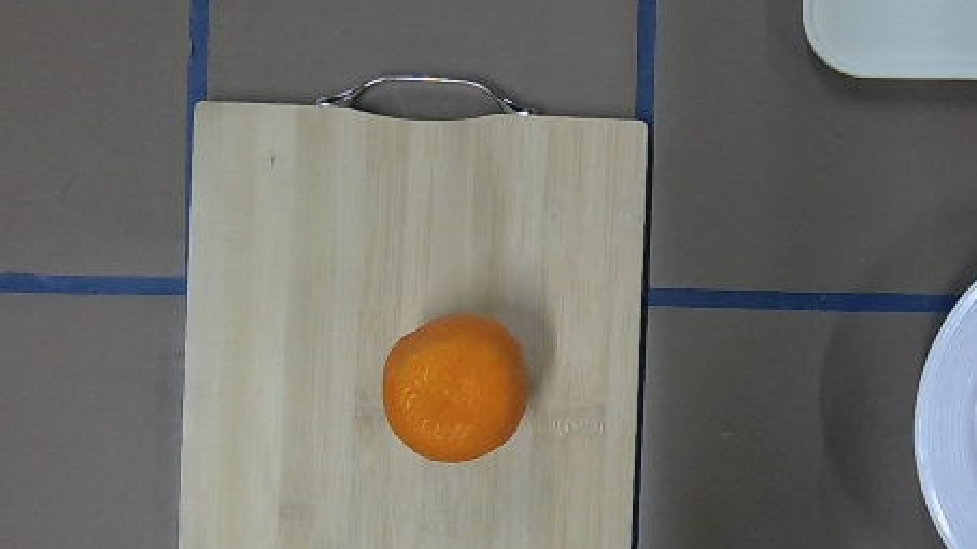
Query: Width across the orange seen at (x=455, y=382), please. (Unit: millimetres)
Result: Looks like 68 mm.
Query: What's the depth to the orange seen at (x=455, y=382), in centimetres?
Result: It's roughly 47.0 cm from the lens.
